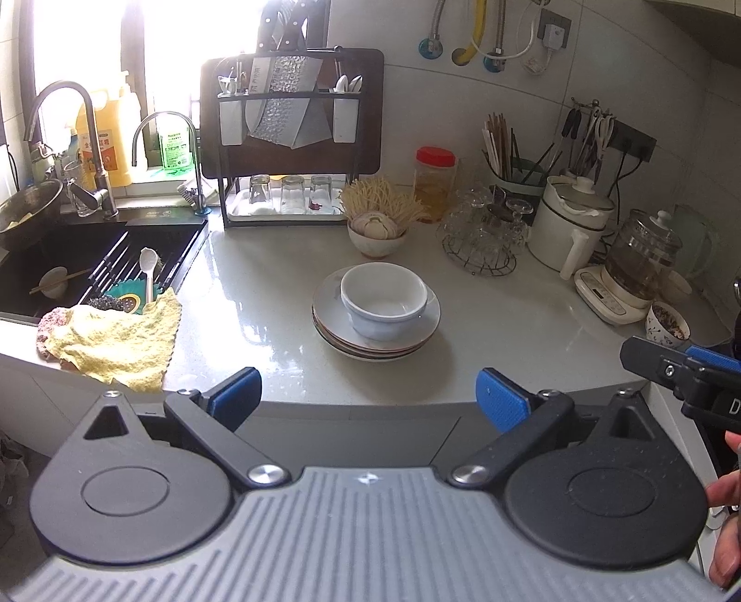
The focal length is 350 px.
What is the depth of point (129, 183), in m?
0.775
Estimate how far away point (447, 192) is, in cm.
79.7
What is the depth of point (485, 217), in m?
0.628
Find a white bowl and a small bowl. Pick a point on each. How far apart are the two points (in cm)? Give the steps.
White bowl: at (384, 297), depth ≈ 54.2 cm
Small bowl: at (374, 249), depth ≈ 63.4 cm
Difference across the image ≈ 8.7 cm
Depth difference = 63.4 − 54.2 = 9.2 cm
Straight-line distance = √(difference across the image² + depth difference²) = √(8.7² + 9.2²) = 12.7 cm
